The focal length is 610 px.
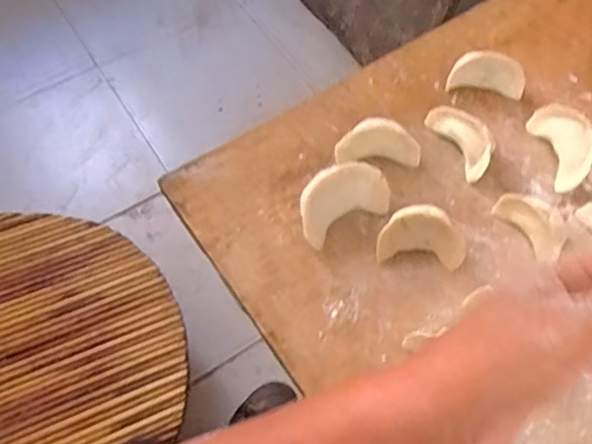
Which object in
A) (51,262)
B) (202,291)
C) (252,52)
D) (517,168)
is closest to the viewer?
(517,168)

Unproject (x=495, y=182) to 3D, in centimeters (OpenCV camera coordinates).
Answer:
(14.4, -2.9, 42.8)

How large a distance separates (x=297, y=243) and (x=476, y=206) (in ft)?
0.423

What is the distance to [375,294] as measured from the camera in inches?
15.43

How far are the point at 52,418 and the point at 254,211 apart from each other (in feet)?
1.362

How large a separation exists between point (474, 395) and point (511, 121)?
0.859 feet

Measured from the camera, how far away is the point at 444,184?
1.405 ft

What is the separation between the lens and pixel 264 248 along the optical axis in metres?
0.404

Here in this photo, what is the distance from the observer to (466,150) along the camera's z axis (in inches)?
16.71

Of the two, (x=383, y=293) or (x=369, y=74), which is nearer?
(x=383, y=293)

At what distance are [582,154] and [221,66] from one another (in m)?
0.748

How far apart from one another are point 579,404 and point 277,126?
0.271m

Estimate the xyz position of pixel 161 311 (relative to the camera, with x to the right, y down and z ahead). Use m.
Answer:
(-0.157, 0.105, 0.734)

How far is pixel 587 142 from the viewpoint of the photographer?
41.0cm

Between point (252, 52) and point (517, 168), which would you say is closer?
point (517, 168)

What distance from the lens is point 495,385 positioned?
24.8 centimetres

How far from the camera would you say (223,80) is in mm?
1044

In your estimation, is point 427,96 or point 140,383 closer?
point 427,96

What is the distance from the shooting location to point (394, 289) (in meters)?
0.394

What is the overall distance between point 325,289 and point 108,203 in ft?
2.006

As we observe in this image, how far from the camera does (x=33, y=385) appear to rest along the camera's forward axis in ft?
2.260

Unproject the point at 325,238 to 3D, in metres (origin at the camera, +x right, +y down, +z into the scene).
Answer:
(0.020, 0.011, 0.407)

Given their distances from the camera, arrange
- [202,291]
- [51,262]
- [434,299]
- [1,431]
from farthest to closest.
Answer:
[202,291] → [51,262] → [1,431] → [434,299]
